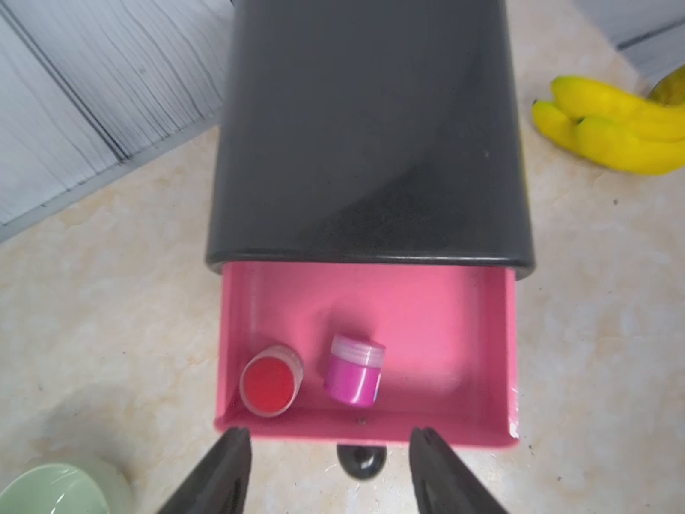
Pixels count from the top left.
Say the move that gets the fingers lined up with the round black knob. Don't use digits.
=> Twenty-four millimetres to the right and eighty millimetres down.
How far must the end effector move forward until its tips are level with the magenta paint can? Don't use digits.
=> Sixty-two millimetres.
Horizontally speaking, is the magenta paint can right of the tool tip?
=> Yep.
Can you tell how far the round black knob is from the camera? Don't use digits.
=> One hundred sixty-six millimetres.
